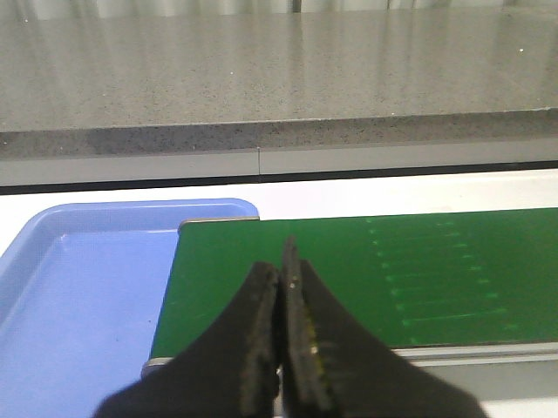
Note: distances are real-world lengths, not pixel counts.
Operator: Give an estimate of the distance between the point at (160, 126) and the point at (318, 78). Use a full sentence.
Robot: Between the point at (160, 126) and the point at (318, 78), the distance is 274 mm.
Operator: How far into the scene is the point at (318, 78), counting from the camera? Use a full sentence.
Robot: From the lens, the point at (318, 78) is about 688 mm away.
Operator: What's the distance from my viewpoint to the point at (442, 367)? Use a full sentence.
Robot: In camera coordinates, the point at (442, 367) has a depth of 311 mm.
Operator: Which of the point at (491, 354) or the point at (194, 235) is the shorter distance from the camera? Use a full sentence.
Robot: For the point at (491, 354) versus the point at (194, 235), closer to the camera is the point at (491, 354).
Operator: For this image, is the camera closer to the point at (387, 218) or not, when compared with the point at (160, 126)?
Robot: Yep
